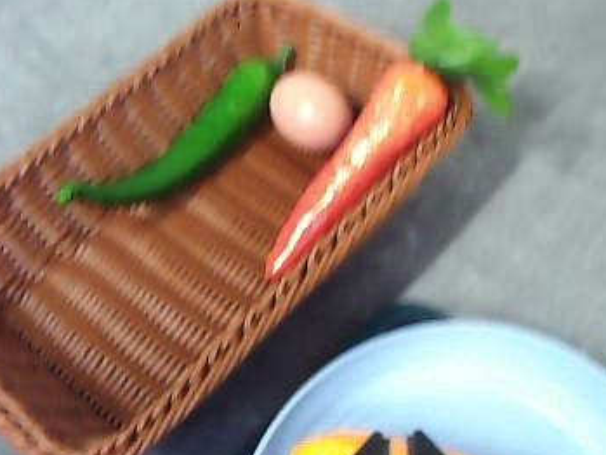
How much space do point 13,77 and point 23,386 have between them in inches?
12.02

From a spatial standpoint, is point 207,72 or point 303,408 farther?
point 207,72

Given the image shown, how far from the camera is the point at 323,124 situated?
46.8 centimetres

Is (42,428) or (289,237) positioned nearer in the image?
(42,428)

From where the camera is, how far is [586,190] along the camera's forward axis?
0.452 meters

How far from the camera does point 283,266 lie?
0.423 metres

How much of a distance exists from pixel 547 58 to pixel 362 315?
9.12 inches

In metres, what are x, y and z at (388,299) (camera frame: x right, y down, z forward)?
(0.047, 0.040, 0.433)

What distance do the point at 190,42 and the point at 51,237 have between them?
144mm

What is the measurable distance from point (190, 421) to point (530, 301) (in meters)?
0.192

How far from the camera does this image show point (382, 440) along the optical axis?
0.382ft

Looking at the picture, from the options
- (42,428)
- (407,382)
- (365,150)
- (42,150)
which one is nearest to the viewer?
(42,428)

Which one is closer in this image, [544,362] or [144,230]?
[544,362]

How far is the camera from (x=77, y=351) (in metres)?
0.439

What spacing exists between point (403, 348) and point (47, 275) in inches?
8.68

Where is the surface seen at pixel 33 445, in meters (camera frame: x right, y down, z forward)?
(-0.116, 0.095, 0.352)

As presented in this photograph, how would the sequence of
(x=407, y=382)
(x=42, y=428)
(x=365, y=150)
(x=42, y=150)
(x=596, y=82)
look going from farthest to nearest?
(x=596, y=82) > (x=42, y=150) > (x=365, y=150) > (x=407, y=382) > (x=42, y=428)

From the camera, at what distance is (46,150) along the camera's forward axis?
0.467 metres

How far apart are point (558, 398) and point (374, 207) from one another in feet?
0.428

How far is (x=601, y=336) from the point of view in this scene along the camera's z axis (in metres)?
0.393

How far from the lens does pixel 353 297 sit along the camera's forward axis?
1.438ft

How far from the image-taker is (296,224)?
423 millimetres

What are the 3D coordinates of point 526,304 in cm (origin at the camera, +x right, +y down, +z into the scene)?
(12.1, 4.2, 41.4)
